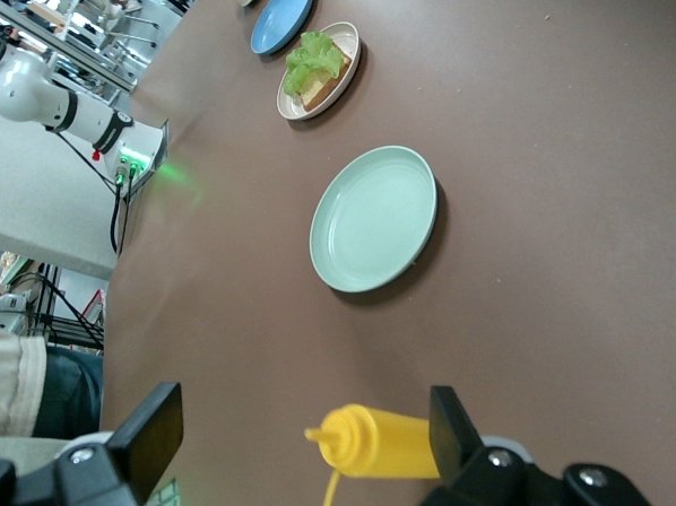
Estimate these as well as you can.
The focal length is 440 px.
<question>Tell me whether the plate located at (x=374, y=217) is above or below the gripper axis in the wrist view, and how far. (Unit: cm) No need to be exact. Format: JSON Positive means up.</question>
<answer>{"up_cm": 4}</answer>
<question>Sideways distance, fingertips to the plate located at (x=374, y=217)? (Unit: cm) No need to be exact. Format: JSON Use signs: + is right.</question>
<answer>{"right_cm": 6}</answer>
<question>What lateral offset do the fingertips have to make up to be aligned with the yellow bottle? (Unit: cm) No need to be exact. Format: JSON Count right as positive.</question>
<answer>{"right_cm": 3}</answer>
